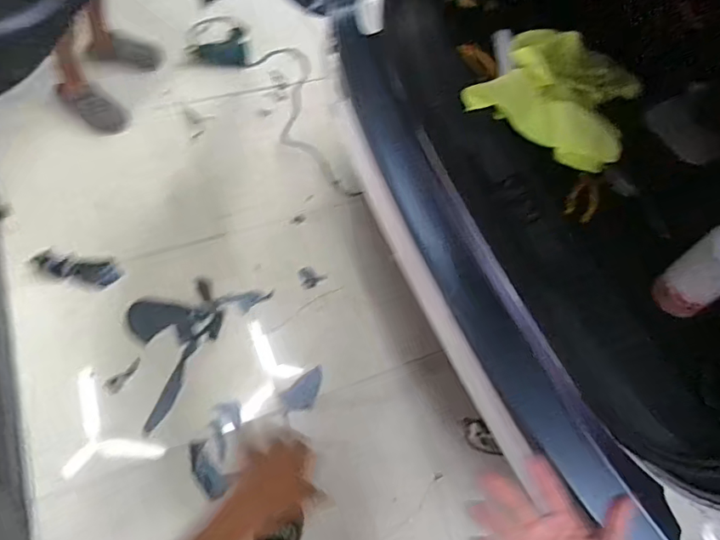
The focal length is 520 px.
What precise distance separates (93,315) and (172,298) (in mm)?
201

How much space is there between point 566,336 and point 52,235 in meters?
1.54

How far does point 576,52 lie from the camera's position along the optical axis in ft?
3.50

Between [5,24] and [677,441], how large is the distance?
1.22 metres

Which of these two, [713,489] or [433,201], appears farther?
[433,201]

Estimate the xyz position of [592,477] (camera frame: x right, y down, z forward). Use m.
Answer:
(0.345, 0.306, 0.727)

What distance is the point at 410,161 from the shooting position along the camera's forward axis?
0.99m

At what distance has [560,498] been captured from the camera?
750 mm

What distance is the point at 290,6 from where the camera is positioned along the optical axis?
234.2cm

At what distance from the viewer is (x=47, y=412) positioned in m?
1.36

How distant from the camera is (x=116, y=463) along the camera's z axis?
52.76 inches

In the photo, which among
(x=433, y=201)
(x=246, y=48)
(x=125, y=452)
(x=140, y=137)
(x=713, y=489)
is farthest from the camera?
(x=246, y=48)

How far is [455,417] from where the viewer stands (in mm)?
1362

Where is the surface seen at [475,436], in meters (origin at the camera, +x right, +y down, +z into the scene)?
(0.255, 0.362, 1.097)

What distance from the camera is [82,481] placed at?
1.31m

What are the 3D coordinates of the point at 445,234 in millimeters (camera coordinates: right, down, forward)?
(161, -64, 939)

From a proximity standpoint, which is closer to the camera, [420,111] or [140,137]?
[420,111]

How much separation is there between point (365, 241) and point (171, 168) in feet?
2.42

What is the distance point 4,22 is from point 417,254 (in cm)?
78.1

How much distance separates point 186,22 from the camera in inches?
94.43

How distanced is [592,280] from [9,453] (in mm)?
1359

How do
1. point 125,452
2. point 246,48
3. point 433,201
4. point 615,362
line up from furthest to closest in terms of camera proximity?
1. point 246,48
2. point 125,452
3. point 433,201
4. point 615,362

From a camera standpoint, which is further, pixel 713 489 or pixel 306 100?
pixel 306 100
